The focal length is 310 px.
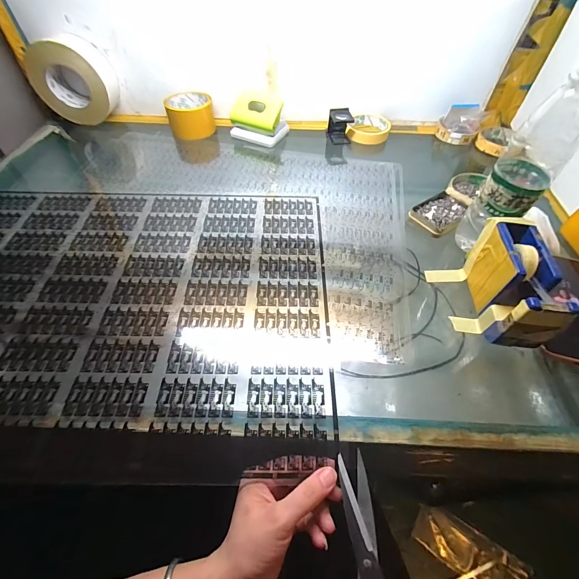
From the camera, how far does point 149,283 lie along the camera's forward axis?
39.2 centimetres

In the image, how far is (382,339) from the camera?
0.348 meters

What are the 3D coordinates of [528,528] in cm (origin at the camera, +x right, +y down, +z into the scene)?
(68.4, 68.5, 88.2)

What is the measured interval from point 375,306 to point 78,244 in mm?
415

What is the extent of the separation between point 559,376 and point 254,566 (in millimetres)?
527

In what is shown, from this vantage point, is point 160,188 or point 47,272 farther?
point 160,188

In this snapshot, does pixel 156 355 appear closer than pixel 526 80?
Yes

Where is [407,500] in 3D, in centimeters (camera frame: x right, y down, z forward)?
(34.4, 61.6, 89.8)

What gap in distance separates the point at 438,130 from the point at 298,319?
21.65 inches

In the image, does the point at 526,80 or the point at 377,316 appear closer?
the point at 377,316

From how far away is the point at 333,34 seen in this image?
72.3cm

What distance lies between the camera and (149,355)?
1.091ft

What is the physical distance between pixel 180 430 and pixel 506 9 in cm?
87.0

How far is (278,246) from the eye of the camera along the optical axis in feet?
1.435

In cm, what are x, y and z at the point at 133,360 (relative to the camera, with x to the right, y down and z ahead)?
(-16.7, 7.6, 32.9)

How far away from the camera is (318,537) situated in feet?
0.831

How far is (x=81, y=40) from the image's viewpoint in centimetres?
58.1

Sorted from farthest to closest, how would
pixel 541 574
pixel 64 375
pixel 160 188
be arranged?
pixel 541 574 → pixel 160 188 → pixel 64 375

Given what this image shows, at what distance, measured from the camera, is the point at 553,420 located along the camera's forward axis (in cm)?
46.3

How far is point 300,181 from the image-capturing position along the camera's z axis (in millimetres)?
538

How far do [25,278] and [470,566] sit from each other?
1.202 metres

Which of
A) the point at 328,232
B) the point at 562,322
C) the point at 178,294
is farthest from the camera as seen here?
the point at 328,232

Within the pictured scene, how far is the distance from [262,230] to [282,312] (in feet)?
0.490
